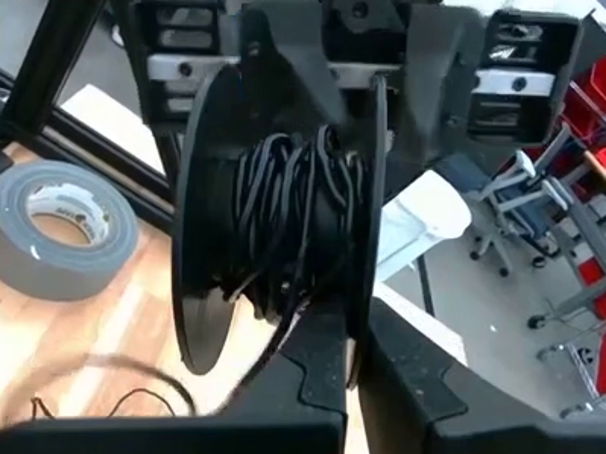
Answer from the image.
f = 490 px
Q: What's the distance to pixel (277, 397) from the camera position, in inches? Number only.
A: 2.4
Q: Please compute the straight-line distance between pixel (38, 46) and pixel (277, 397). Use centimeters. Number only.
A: 52.2
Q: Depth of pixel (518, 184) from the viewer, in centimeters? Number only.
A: 348.1
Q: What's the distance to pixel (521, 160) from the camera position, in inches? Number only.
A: 107.1
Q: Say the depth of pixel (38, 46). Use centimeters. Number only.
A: 47.4
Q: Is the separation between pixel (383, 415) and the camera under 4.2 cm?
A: no
